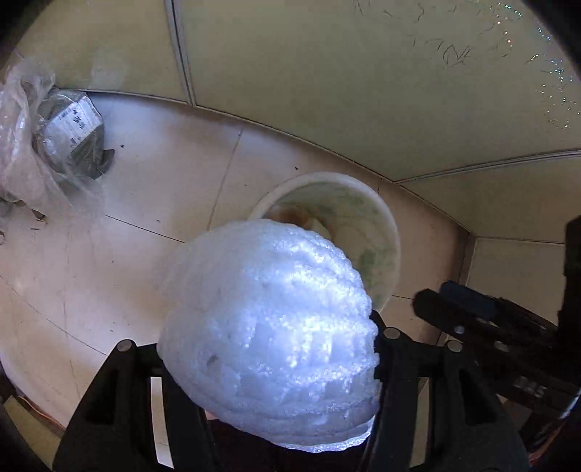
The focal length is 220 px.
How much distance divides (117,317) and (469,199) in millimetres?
654

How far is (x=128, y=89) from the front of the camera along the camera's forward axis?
237 millimetres

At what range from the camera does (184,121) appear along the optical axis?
295 mm

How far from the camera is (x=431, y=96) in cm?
14.7

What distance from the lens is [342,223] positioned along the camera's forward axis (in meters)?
0.276

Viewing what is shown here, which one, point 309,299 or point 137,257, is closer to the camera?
point 309,299

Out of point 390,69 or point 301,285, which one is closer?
point 301,285

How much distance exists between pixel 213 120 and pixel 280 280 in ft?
1.096

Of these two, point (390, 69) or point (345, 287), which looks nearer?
point (345, 287)

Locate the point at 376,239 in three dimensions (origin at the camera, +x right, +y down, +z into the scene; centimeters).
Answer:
(9.6, 0.6, 24.0)

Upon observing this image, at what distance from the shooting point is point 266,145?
336 millimetres

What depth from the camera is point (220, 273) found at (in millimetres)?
71

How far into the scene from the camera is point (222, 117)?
1.030 ft

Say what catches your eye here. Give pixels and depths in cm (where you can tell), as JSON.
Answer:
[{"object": "grey labelled parcel", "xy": [65, 126]}, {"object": "pale green wall panels", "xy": [327, 91], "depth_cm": 20.3}, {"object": "white foam fruit net", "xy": [260, 291]}, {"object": "white bucket", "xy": [394, 232], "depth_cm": 22.0}]

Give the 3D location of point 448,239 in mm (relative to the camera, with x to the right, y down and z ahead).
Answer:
(383, 13, 447)

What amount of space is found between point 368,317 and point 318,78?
0.217 meters

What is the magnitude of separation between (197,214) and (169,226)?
4.8 cm

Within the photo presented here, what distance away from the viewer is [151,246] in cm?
29.3
